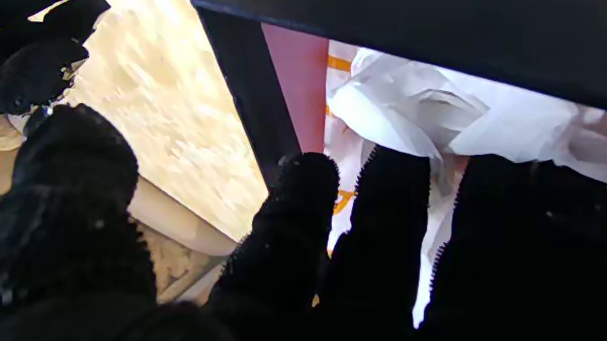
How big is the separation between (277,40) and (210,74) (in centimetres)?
19.6

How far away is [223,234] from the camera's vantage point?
56.0 cm

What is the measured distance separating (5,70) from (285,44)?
4.97 inches

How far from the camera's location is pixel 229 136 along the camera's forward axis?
383 mm

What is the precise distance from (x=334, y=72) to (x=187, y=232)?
423mm

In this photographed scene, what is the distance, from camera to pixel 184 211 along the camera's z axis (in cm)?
58.3

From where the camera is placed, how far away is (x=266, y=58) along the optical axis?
15.5 cm

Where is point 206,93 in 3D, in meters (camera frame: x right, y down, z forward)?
(-0.064, -0.052, 0.364)

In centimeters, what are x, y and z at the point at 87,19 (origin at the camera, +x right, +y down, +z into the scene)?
(-9.8, -6.9, 24.5)

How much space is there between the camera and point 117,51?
42.9cm

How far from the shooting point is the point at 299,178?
13.4 cm

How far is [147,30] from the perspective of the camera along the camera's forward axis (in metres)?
0.36

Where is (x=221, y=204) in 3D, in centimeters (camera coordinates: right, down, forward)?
(-7.2, 2.9, 49.4)

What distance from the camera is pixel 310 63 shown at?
0.556 feet

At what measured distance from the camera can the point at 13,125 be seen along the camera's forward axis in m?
0.76
